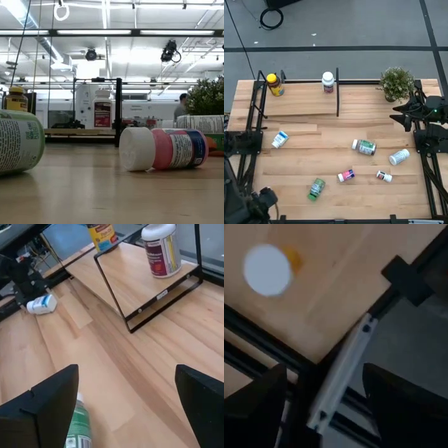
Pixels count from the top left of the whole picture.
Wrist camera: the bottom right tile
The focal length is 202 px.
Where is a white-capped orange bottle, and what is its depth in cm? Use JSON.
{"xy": [269, 269], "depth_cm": 18.3}
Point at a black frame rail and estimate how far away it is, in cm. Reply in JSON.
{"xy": [354, 397], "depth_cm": 30.2}
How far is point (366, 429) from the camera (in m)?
0.327
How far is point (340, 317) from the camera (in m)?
0.265
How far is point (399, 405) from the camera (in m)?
0.072
